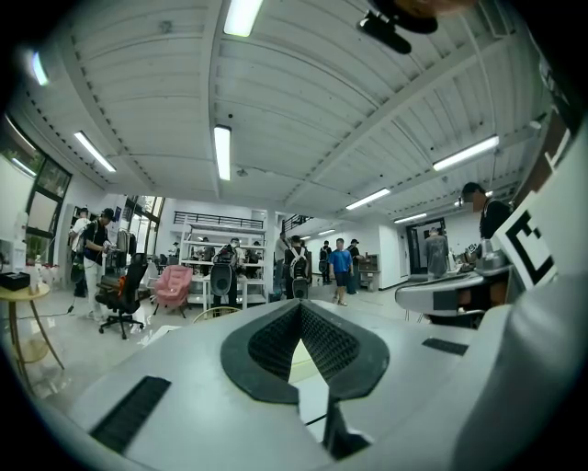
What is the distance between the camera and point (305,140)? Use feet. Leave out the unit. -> 6.0
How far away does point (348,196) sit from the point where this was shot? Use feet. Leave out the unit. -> 11.8
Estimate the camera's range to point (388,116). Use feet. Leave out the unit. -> 3.8
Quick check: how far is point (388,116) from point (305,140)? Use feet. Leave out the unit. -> 3.8
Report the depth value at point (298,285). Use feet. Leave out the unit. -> 7.8
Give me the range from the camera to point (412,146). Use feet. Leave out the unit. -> 5.3
